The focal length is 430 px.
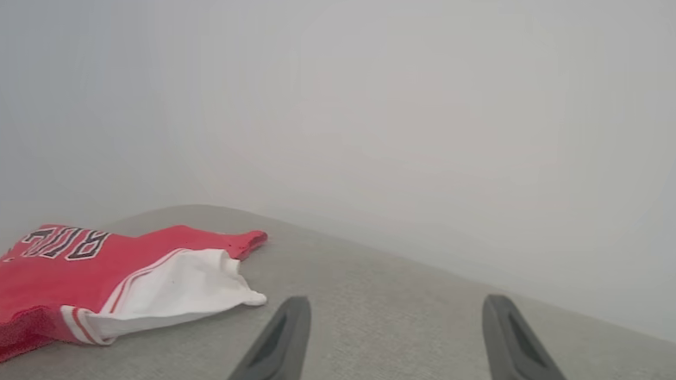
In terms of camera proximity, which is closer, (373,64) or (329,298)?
(329,298)

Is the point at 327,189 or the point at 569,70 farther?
the point at 327,189

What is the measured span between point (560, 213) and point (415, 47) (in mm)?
275

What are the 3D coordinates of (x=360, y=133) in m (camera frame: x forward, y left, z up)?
(0.634, -0.034, 0.081)

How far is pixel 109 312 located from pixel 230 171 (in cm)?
48.7

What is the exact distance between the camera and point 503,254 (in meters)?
0.557

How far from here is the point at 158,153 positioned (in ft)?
2.971

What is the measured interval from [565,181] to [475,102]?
0.476 ft

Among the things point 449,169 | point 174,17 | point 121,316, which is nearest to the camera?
point 121,316

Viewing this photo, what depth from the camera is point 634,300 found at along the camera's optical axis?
47.3 centimetres

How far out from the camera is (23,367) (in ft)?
1.028

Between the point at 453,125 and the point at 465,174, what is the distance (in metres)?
0.066

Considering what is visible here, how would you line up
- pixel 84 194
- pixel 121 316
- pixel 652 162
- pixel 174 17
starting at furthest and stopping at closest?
pixel 84 194 > pixel 174 17 > pixel 652 162 > pixel 121 316

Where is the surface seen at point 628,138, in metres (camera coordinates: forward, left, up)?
(0.435, -0.314, 0.058)

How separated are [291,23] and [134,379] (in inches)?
19.96

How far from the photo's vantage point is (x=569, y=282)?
51.3cm

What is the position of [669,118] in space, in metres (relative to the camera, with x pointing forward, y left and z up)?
(0.409, -0.341, 0.076)

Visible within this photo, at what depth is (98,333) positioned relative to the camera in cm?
32.2

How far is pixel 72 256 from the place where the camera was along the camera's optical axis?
431 millimetres

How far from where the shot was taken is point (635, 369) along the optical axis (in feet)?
0.933

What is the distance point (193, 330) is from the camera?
33.9cm

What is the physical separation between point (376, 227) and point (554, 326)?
35.8 centimetres

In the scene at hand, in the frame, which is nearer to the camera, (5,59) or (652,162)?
(652,162)
